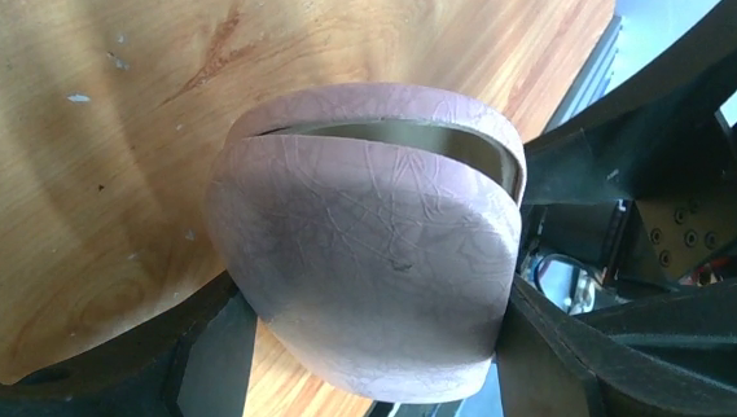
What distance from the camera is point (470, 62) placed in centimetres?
27.0

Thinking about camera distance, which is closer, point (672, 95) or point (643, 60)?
point (672, 95)

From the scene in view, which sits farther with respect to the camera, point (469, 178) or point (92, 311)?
point (92, 311)

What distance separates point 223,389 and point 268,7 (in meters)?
0.09

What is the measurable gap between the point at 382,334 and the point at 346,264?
0.072 ft

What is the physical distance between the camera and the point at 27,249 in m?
0.10

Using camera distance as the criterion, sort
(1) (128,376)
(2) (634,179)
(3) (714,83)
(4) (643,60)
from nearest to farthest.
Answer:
(1) (128,376) → (3) (714,83) → (2) (634,179) → (4) (643,60)

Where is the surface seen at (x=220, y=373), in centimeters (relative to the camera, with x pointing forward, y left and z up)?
(11.1, 2.9, -3.3)

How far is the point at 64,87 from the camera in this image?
0.336 feet

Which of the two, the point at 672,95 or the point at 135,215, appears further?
the point at 672,95

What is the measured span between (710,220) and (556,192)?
5.1cm

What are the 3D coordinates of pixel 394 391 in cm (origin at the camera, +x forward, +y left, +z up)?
(13.7, -0.6, -4.5)

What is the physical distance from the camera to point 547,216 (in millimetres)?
446

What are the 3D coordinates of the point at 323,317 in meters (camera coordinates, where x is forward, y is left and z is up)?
(0.114, 0.009, -0.022)

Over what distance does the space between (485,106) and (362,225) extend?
3.1 cm

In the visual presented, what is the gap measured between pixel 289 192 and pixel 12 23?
5.3 centimetres

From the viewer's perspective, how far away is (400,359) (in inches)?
4.77

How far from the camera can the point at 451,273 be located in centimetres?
9.9

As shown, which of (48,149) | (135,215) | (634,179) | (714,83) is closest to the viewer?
(48,149)

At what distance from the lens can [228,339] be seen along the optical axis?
0.12 m

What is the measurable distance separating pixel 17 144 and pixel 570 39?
0.42m

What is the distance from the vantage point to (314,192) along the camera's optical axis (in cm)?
9.2

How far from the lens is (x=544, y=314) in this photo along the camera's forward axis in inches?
4.27
